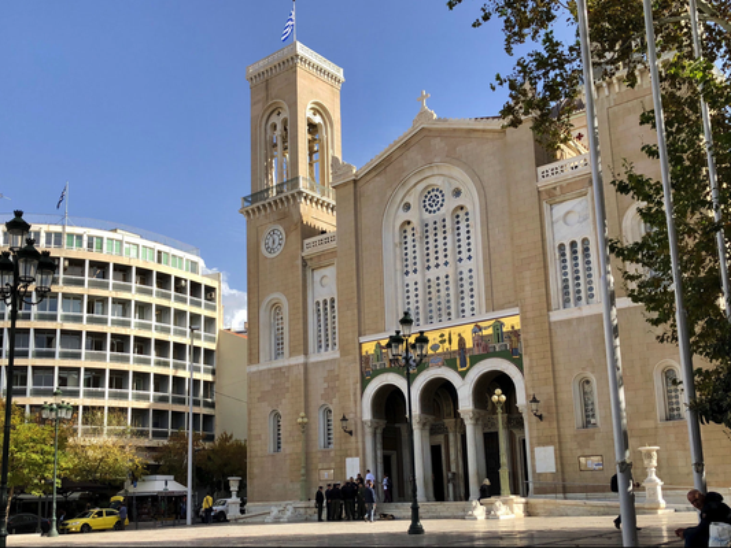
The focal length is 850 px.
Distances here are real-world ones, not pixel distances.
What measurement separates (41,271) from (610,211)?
20981 millimetres

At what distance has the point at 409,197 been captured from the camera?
38070mm

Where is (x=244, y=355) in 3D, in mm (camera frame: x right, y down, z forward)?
(-9531, 6441, 66937)

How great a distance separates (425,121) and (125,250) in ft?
105

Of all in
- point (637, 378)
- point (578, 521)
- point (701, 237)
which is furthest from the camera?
point (637, 378)

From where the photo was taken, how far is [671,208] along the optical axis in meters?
17.7

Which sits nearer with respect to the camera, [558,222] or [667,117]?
[667,117]

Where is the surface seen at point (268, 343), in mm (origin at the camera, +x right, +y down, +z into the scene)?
(-4878, 3467, 42502)

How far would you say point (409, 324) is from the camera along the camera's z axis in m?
24.0

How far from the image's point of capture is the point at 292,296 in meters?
41.4

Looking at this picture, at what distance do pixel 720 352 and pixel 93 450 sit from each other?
39047mm

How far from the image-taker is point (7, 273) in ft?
52.2

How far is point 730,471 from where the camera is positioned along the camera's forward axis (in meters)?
26.8

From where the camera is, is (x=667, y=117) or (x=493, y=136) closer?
(x=667, y=117)

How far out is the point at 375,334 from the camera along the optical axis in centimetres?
3745

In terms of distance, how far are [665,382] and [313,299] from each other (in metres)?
17.8

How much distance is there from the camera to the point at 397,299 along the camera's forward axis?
36985 millimetres

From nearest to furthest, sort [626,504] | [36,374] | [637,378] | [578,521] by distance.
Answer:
[626,504] < [578,521] < [637,378] < [36,374]

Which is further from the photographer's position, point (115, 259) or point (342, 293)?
point (115, 259)

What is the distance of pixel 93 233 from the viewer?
60862 mm

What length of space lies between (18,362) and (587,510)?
138 ft

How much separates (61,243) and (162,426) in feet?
49.2

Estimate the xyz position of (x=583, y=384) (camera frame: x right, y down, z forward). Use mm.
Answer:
(7882, 3995, 31150)
